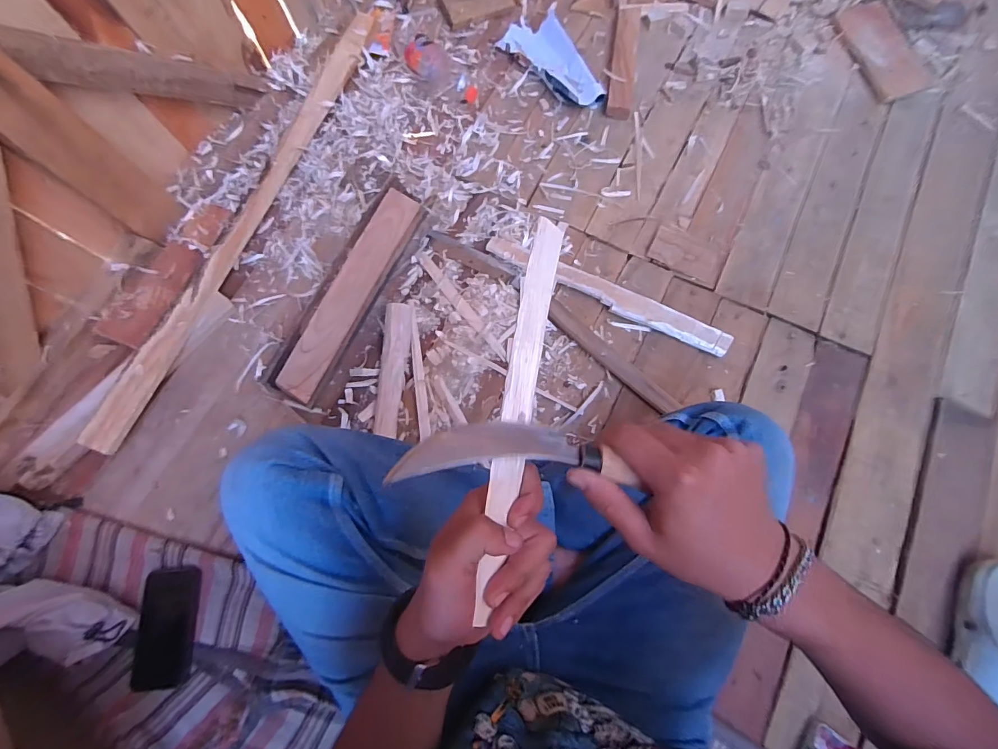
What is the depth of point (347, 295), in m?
0.72
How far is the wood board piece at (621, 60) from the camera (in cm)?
92.7
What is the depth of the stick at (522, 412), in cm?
28.4
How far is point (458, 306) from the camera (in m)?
0.78
